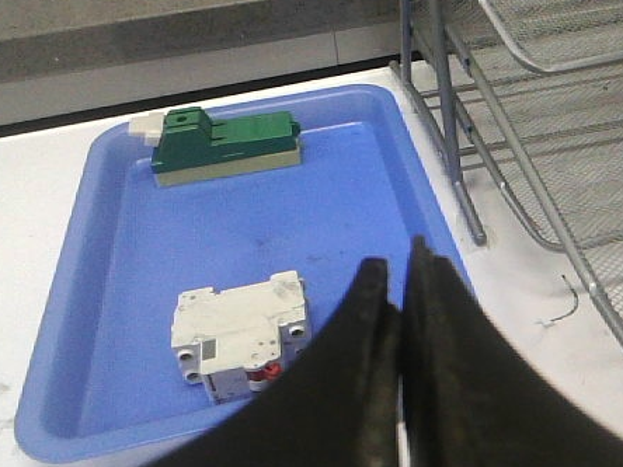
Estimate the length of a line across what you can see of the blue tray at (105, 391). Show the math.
True size ≈ 25.7 cm
Edges: (47, 306), (440, 211)
Size in the image = sqrt((440 - 47)^2 + (306 - 211)^2) = 404 px
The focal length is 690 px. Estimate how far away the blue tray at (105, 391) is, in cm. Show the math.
Depth = focal length * true size / size in the image = 690 * 25.7 / 404 = 43.9 cm
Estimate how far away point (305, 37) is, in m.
0.687
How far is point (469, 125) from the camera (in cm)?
48.6
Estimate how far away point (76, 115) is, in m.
0.675
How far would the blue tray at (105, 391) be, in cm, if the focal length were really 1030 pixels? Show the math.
Depth = focal length * true size / size in the image = 1030 * 25.7 / 404 = 65.5 cm
